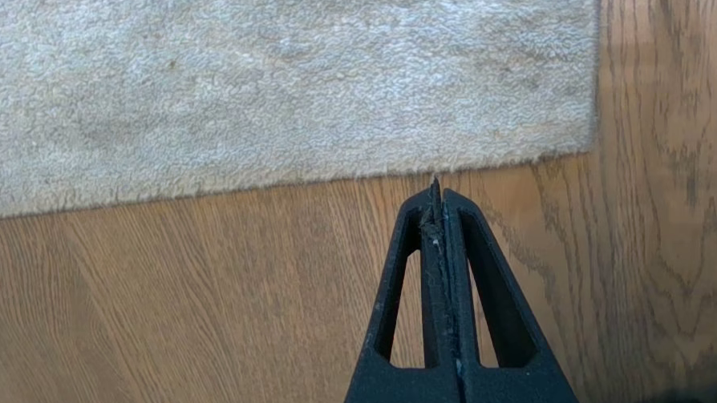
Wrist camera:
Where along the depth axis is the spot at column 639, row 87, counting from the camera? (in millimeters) roughly 418mm
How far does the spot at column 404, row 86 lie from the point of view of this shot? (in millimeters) roughly 421mm
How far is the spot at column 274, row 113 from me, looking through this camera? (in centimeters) roughly 44.5cm
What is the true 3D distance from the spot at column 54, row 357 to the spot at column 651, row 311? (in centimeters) roughly 63.1cm
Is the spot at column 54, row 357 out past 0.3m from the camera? yes
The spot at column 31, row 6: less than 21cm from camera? no
